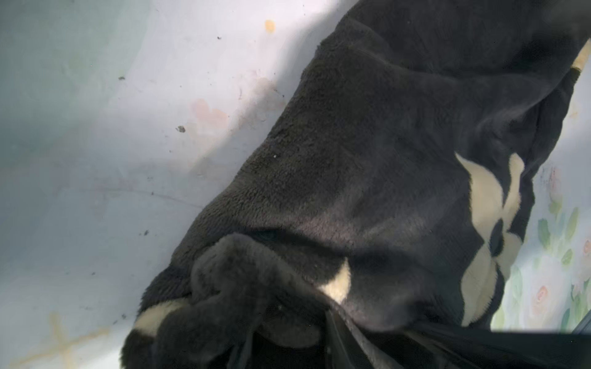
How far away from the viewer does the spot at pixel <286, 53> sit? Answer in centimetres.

12

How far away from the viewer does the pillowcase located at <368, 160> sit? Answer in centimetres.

10

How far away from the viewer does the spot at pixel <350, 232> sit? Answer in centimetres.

10

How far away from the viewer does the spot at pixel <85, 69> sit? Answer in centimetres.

9

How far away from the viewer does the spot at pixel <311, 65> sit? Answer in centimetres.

11

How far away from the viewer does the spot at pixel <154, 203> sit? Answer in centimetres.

10

